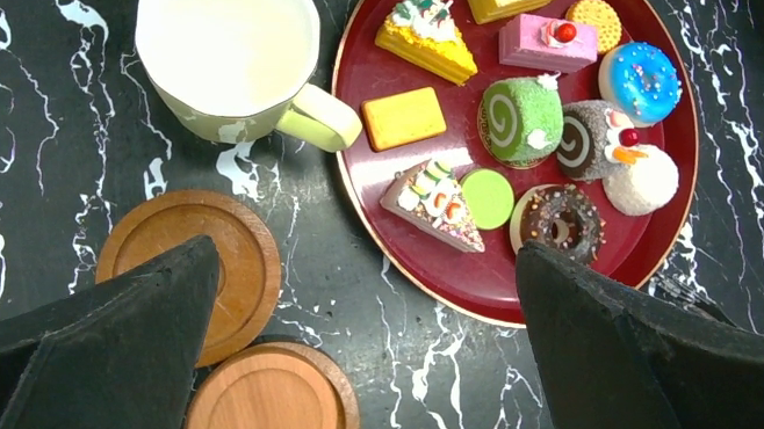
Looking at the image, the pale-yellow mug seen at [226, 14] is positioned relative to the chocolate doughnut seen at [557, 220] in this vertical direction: up.
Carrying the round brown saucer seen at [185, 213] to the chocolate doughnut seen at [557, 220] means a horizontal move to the right in the frame.
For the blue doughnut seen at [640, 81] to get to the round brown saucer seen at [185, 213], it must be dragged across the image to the left.
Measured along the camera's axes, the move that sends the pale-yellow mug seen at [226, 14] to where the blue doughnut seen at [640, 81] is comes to 0.273 metres right, 0.000 metres down and 0.150 metres forward.
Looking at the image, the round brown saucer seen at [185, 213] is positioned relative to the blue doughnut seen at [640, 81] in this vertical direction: down.
